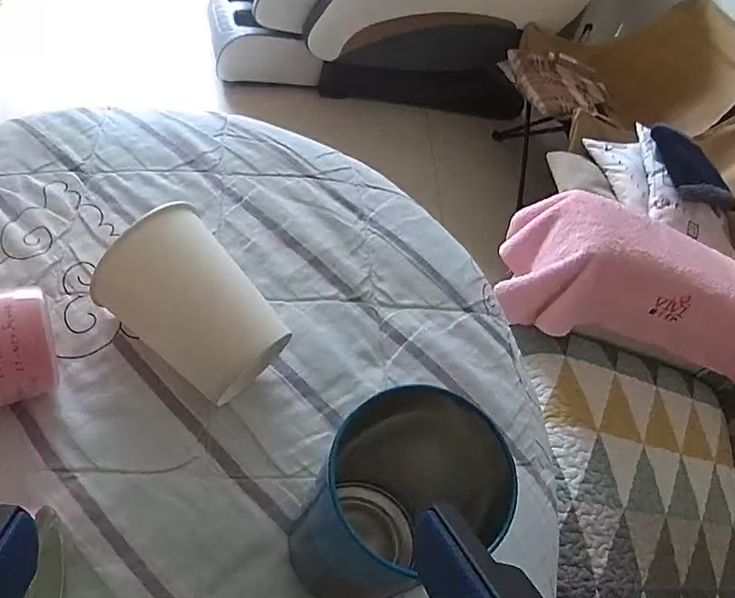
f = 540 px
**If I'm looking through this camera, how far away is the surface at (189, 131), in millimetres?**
Its depth is about 390 millimetres.

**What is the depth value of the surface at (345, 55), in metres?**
It's about 1.605 metres away.

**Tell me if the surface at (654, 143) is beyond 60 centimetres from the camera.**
Yes

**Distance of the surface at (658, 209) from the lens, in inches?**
The camera is 42.0 inches from the surface at (658, 209).

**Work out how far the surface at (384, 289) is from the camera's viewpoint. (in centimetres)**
The depth is 34.7 centimetres.

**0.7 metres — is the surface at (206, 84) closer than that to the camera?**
No

